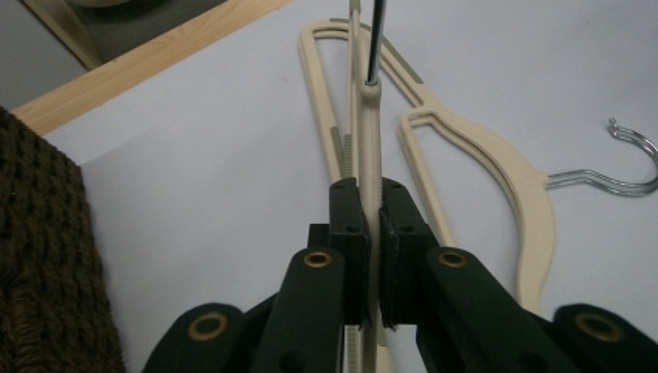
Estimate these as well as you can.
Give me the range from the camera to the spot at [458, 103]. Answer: 10.0 in.
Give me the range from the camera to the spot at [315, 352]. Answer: 2.0 in.
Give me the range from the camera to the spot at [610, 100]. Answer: 9.3 in.
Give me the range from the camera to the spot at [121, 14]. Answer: 60.3 in.
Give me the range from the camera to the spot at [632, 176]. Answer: 8.2 in.
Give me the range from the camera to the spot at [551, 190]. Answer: 8.3 in.
